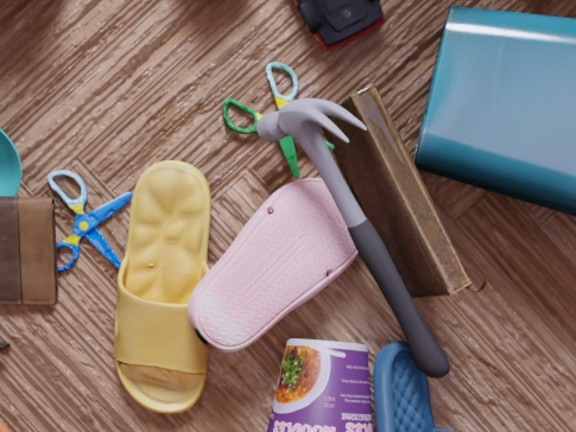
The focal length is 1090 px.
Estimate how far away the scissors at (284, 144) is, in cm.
112.0
